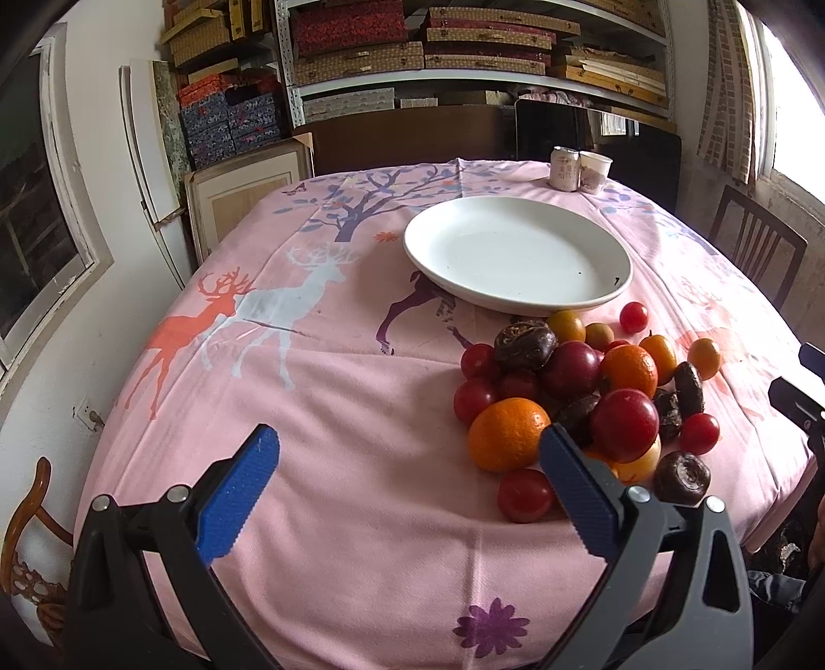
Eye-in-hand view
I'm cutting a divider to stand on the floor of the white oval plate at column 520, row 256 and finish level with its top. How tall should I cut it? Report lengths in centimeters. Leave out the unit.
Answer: 3.1
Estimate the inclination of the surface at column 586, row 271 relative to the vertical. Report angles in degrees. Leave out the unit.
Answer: 84
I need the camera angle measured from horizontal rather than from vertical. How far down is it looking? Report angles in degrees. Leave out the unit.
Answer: 42
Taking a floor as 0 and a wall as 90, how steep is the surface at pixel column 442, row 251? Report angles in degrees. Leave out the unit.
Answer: 15
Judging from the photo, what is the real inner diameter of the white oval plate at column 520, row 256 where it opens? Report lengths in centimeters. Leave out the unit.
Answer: 24.7
